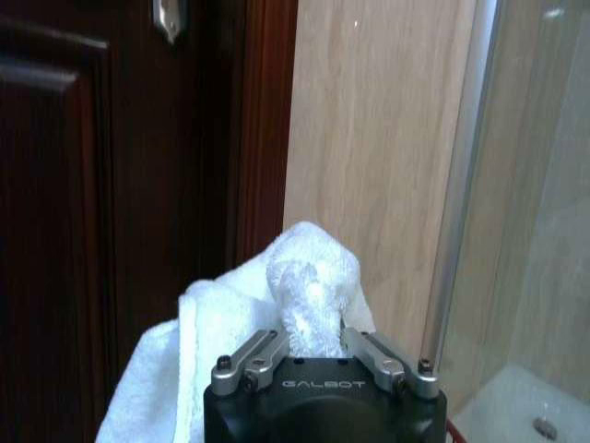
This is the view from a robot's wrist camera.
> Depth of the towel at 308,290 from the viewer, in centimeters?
~17.2 centimeters
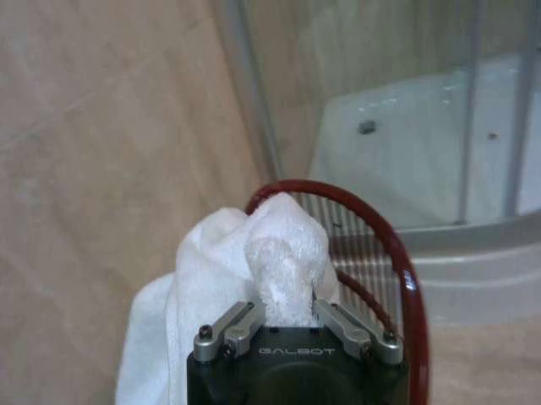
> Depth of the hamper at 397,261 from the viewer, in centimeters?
~28.1 centimeters
